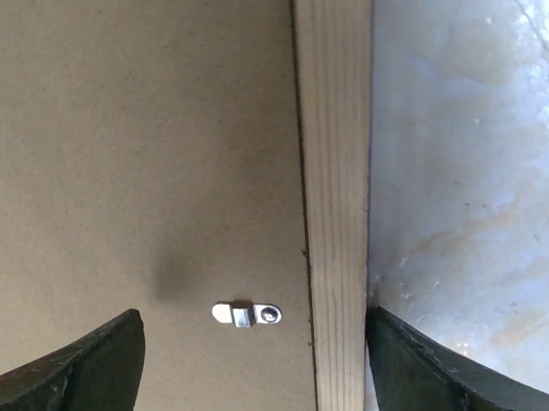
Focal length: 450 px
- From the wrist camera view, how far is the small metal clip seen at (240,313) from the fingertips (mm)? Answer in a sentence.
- The small metal clip seen at (240,313) lies roughly 9 mm from the fingertips.
